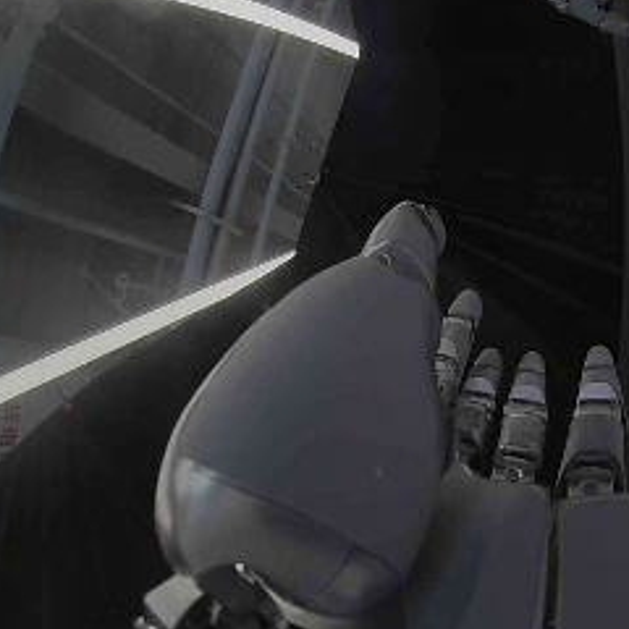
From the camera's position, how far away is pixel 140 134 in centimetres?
198.2

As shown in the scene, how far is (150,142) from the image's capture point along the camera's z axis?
204.8 cm

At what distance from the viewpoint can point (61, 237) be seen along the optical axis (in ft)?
6.412

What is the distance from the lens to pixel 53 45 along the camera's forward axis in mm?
1511

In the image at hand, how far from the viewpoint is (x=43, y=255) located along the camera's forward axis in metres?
1.890

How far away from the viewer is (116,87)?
1.877 m

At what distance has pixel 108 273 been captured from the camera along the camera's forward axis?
2169 millimetres

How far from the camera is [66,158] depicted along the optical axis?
5.846 ft
